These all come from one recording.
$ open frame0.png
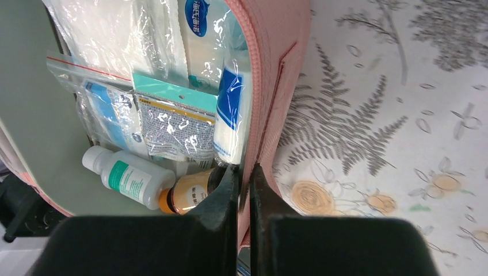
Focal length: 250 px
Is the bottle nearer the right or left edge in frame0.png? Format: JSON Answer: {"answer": "left"}
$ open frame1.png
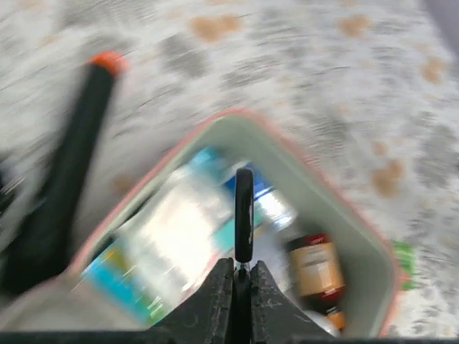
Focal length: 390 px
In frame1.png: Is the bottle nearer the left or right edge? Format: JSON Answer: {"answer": "right"}
